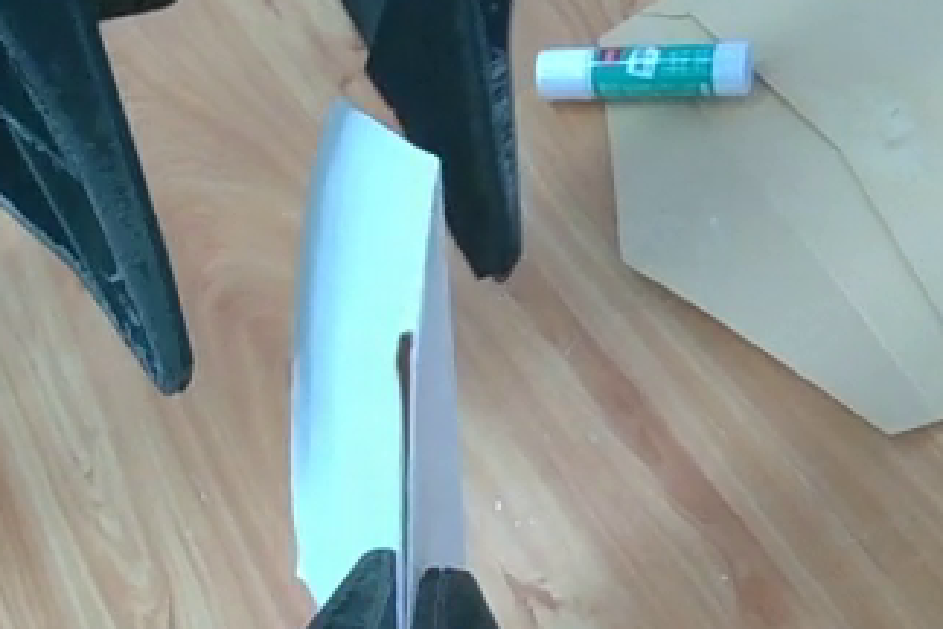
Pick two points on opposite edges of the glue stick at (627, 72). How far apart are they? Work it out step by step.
Actual span ≈ 8.2 cm
Opposite edges: (536, 75), (749, 69)
Span in the image = √((749 - 536)² + (75 - 69)²) = 213 px
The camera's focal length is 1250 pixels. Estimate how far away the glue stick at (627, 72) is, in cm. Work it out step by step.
Depth = focal length · actual span / span in the image = 1250 · 8.2 / 213 = 48.1 cm
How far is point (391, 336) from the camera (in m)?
0.177
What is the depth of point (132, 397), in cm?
51.1
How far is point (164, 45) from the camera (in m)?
0.603
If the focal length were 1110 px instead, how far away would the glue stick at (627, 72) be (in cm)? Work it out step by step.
Depth = focal length · actual span / span in the image = 1110 · 8.2 / 213 = 42.7 cm
